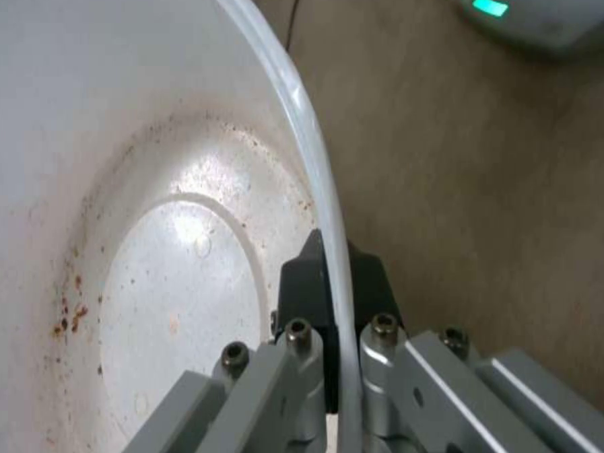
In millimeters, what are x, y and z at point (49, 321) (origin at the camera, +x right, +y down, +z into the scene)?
(-153, 43, 196)

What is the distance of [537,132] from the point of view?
2.386ft

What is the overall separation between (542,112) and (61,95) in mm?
866

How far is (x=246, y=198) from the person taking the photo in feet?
0.585

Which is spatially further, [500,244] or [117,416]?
[500,244]

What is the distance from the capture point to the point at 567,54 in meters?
0.638

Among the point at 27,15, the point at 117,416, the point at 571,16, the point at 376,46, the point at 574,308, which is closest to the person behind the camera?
the point at 27,15

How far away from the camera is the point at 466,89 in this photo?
0.817 meters

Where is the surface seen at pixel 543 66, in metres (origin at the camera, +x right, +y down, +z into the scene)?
(0.528, -0.263, 0.714)

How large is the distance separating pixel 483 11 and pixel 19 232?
75.1 centimetres

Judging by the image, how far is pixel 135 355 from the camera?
0.189 meters

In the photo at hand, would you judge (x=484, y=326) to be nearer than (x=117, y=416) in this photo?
No

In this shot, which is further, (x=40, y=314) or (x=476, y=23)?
(x=476, y=23)

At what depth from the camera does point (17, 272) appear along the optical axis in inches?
7.30

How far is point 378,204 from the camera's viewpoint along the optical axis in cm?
98.8

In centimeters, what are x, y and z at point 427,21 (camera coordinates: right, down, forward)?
(33.3, -40.7, 86.6)

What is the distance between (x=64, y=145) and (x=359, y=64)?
3.065 feet

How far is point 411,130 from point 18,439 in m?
0.914

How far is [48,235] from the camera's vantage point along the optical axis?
19.3 cm

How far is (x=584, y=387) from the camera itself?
2.377 feet

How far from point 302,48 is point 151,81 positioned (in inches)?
41.01

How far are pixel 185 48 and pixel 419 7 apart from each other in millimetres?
896

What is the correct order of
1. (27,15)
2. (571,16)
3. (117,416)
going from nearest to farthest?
(27,15)
(117,416)
(571,16)
